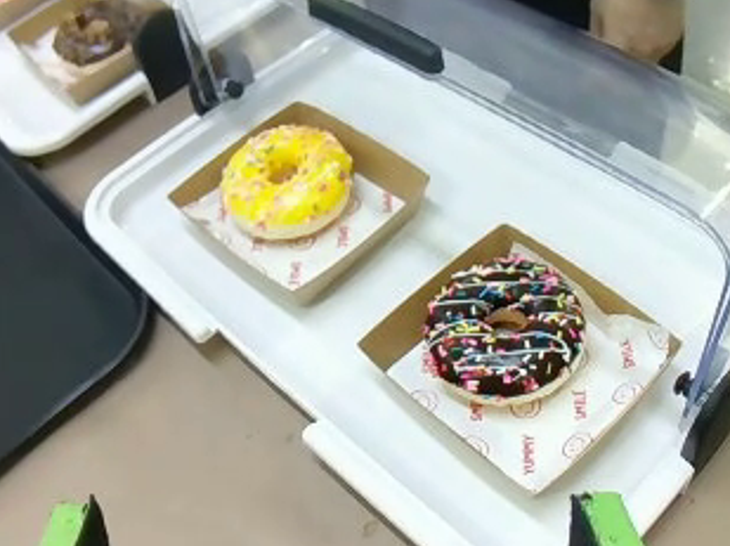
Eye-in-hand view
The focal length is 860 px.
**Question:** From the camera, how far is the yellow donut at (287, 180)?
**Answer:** 59.1 centimetres

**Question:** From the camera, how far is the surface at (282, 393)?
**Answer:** 52.3 centimetres

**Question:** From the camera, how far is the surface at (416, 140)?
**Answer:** 63.7 centimetres

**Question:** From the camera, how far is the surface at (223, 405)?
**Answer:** 52.3 centimetres

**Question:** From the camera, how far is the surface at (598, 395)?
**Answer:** 46.0 centimetres

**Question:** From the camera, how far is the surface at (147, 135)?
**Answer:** 69.4 centimetres

